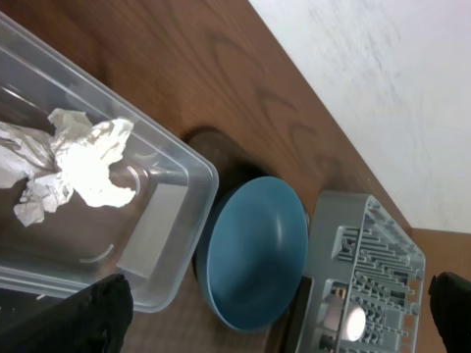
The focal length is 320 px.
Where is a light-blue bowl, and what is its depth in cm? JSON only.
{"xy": [251, 253], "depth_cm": 47.4}
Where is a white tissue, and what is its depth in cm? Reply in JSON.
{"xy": [12, 152], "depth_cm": 22.2}
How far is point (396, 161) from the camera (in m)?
0.762
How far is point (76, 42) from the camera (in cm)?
29.0
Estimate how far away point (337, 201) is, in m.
0.603
